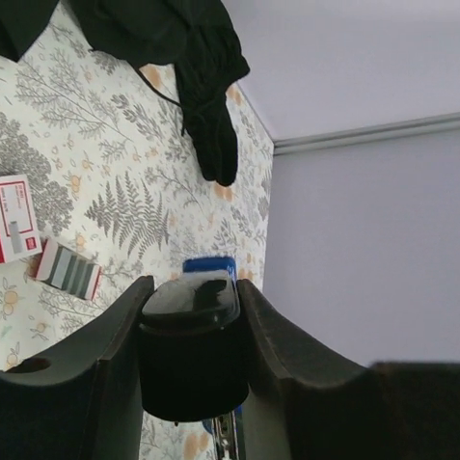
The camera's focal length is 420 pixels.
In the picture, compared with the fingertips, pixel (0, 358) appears lower.
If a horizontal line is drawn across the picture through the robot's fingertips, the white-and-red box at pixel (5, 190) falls above it.
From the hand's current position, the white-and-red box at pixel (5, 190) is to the left.
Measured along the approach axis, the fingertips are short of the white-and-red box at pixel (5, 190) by 15.7 centimeters.
